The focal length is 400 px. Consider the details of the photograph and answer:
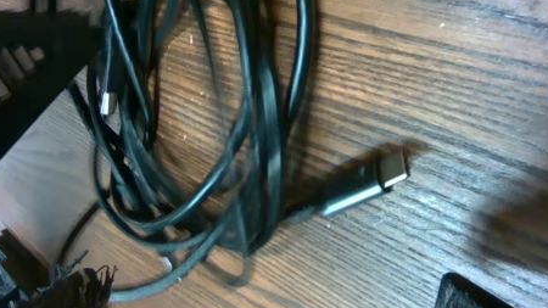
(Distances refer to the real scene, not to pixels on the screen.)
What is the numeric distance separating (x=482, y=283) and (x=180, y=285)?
0.544 feet

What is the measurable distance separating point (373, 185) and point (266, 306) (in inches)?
3.65

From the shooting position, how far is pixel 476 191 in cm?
9.6

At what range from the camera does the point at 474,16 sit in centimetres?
8.1

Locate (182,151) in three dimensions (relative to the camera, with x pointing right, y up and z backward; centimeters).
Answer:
(-3.9, 0.1, -17.0)

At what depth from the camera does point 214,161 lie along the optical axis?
6.22 inches

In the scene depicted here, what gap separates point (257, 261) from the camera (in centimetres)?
16.7

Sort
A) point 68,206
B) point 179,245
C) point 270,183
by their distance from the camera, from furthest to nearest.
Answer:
point 68,206
point 179,245
point 270,183

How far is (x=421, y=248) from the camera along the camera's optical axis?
0.11 metres

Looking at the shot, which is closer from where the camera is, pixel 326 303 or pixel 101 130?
pixel 326 303

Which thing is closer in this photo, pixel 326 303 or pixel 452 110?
pixel 452 110

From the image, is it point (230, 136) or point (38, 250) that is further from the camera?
point (38, 250)

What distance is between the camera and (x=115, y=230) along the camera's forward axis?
0.26 m

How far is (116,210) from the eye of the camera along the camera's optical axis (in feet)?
0.72

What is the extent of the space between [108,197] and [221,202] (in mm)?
103

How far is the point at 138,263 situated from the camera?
253 mm

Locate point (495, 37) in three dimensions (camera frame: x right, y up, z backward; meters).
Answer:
(0.046, 0.024, -0.080)

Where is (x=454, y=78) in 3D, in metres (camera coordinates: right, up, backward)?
(0.041, 0.017, -0.089)

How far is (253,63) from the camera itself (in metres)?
0.11

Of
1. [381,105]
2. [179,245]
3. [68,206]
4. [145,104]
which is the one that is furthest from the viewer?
[68,206]

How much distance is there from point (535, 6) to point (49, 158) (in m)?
0.30

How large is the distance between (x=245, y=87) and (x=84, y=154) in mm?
163

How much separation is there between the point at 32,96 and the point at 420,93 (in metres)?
0.12
